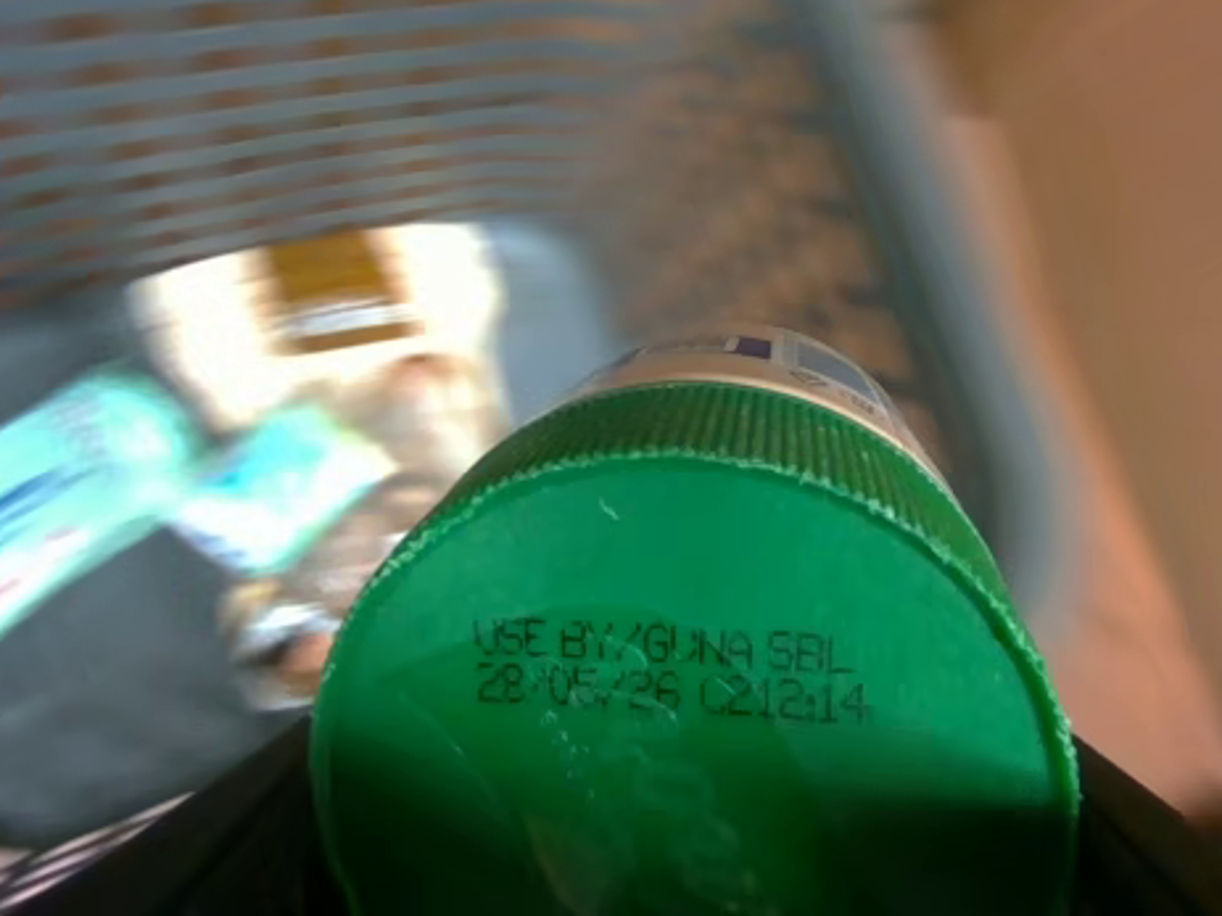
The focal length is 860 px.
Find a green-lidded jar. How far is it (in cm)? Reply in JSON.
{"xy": [687, 706], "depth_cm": 7.1}
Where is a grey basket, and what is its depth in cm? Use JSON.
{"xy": [112, 122], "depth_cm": 28.9}
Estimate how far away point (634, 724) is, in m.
0.071
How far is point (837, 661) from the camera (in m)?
0.069
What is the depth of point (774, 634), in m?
0.069
